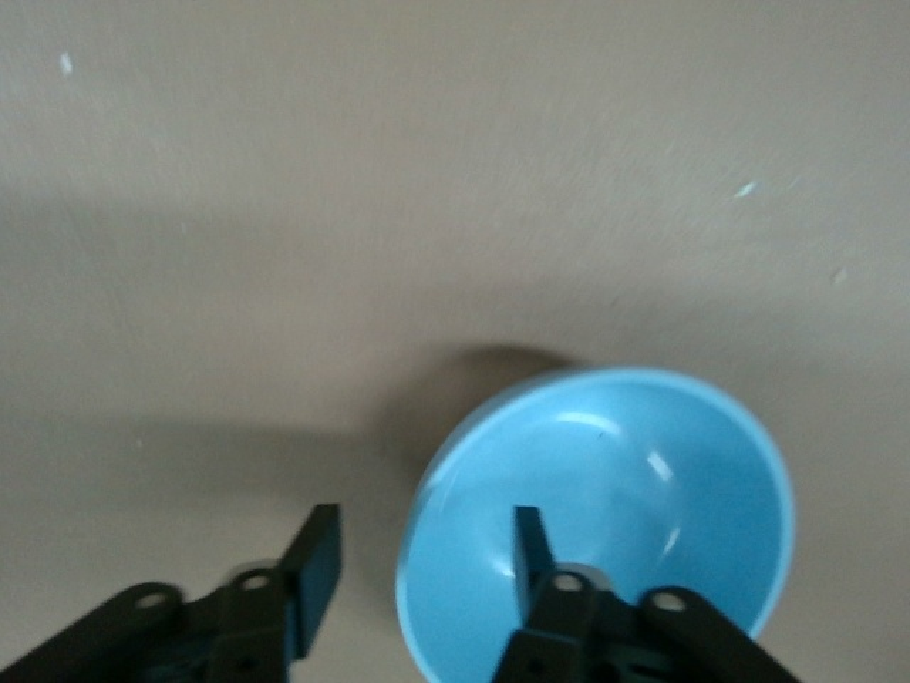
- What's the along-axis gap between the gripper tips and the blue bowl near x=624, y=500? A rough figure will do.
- The blue bowl near x=624, y=500: 2 inches.
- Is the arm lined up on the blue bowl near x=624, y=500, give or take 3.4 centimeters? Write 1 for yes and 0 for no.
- 0
